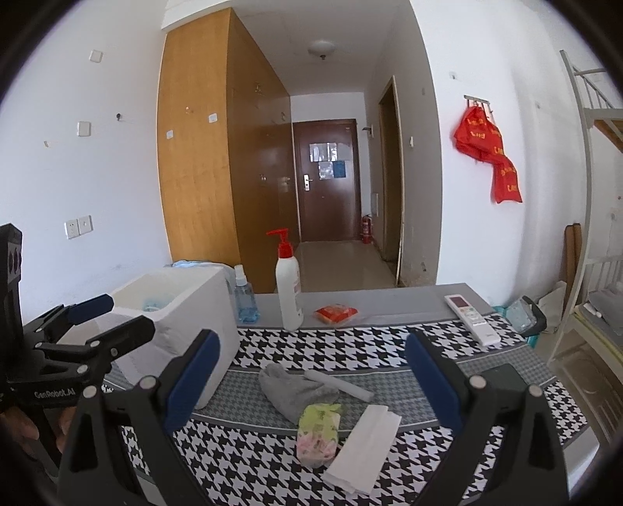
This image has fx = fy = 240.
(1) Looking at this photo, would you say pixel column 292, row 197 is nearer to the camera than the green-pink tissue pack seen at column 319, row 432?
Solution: no
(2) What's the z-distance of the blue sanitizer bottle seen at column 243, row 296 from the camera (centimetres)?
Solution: 48.4 centimetres
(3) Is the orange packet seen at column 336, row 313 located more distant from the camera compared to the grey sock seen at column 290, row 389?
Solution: yes
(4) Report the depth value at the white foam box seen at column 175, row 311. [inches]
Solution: 9.6 inches
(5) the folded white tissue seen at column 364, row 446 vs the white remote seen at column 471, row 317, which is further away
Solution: the white remote
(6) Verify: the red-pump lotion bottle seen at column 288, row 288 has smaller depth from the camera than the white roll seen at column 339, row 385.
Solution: no
